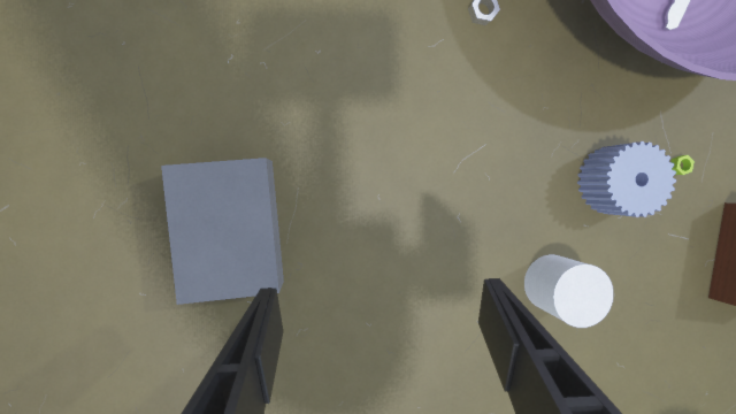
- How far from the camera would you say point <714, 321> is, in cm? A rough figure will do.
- 24 cm.
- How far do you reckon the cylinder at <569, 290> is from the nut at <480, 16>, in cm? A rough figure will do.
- 14 cm.
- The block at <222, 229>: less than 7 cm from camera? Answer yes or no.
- No.
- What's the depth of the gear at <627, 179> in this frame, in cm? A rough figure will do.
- 20 cm.
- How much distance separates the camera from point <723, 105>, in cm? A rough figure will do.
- 23 cm.
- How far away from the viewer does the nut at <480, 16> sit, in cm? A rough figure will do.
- 21 cm.
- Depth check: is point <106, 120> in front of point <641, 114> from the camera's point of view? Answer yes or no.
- Yes.
